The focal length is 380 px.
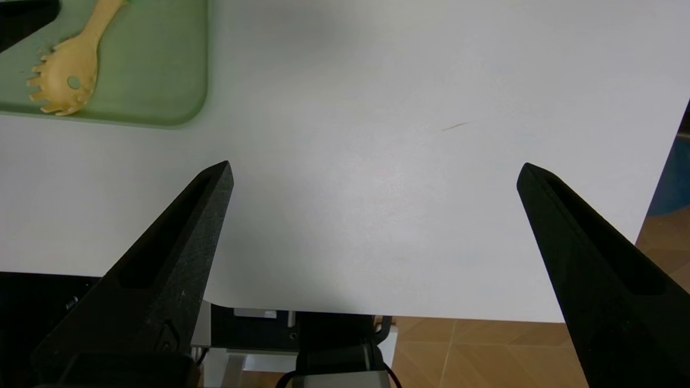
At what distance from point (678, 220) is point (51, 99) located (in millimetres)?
1690

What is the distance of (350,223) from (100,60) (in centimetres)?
23.6

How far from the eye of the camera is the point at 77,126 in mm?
294

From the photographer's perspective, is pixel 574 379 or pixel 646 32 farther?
pixel 574 379

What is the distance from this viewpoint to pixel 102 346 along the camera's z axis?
0.208 feet

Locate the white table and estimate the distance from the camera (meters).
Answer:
(373,96), 0.305 meters

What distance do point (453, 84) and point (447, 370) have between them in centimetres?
138.3

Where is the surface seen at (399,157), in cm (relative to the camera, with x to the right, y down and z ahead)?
(4.7, -3.1, 32.2)

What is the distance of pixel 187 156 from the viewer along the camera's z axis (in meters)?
0.31

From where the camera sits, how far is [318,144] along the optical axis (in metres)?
0.31

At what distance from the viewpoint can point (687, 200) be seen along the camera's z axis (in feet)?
3.55

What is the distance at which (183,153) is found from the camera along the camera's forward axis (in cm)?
30.7

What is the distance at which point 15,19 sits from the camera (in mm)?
235

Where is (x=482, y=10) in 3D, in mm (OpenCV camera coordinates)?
(107, -143, 292)

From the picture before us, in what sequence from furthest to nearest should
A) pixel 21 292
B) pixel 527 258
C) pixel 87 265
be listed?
pixel 21 292 > pixel 527 258 > pixel 87 265

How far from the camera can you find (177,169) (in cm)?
31.1

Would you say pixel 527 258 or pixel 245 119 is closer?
pixel 245 119

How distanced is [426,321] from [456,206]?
1114 millimetres
